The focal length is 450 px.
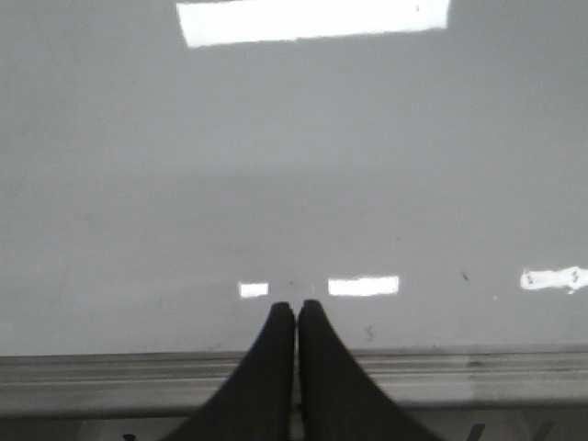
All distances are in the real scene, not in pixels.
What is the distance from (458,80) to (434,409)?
127mm

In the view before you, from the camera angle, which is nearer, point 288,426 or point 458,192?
point 288,426

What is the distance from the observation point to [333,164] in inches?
6.87

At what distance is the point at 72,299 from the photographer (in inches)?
6.48

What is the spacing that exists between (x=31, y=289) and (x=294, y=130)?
4.44 inches

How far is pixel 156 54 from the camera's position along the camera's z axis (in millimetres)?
175

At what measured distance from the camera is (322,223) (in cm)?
17.2

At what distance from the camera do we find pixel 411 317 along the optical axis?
0.170 meters

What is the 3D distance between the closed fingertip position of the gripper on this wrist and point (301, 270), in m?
0.053

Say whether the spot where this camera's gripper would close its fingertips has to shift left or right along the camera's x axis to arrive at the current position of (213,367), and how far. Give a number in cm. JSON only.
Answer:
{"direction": "left", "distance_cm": 3.1}

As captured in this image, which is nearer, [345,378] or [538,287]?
[345,378]

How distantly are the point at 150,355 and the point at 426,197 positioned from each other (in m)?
0.119

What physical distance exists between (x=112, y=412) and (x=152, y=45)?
136mm

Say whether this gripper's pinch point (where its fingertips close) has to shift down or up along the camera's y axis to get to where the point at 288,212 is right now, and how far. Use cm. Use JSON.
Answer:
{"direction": "up", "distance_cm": 3.1}

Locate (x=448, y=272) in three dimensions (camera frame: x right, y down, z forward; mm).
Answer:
(58, 23, 172)

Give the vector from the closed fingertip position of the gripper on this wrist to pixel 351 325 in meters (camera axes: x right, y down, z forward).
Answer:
(0.019, 0.011, 0.051)

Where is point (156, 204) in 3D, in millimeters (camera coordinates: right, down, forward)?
(-53, -2, 170)

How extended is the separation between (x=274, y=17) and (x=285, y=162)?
2.26 inches

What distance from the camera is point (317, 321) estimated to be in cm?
9.9

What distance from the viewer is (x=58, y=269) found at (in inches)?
6.50

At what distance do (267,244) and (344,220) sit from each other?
3.1 centimetres

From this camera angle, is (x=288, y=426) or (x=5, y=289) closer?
(x=288, y=426)

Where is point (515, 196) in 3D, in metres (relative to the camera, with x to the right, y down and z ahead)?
(0.085, -0.006, 0.177)

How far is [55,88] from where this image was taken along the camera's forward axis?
17.2 cm

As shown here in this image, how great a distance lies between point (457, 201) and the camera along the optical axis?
6.92 inches
